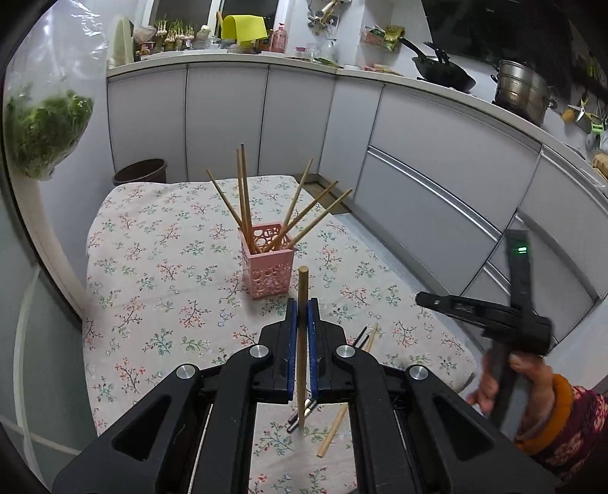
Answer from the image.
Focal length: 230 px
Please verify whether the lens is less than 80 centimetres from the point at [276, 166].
nope
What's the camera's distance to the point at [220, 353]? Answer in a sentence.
It's 29.4 centimetres away.
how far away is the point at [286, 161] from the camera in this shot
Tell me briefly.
Looks like 130.5 centimetres.
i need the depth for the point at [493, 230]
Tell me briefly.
Around 57.6 centimetres.
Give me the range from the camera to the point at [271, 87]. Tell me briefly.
96.8 centimetres, roughly.
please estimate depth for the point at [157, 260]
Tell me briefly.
39.6 centimetres from the camera.
